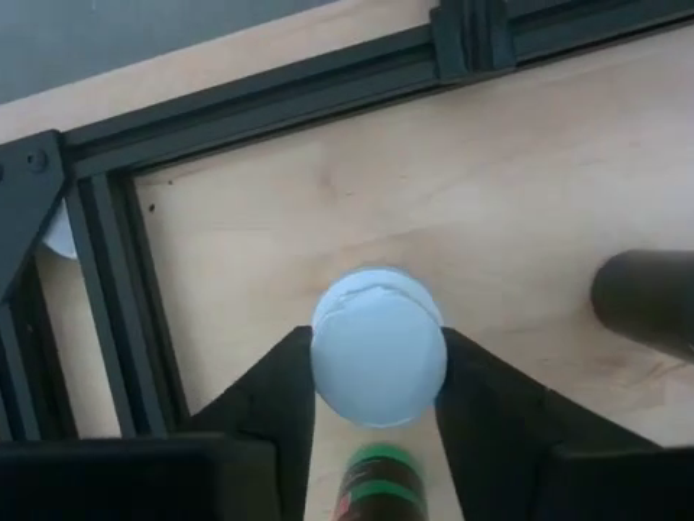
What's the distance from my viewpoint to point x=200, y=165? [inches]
The depth is 7.8 inches.
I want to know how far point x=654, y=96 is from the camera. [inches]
6.9 inches.
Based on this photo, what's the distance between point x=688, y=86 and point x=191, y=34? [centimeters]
They're about 19.7 centimeters apart.
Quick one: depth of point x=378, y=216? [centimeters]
It's about 19.0 centimeters away.
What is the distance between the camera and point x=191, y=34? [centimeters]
Roughly 19.6 centimeters.
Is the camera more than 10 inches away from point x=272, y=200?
No
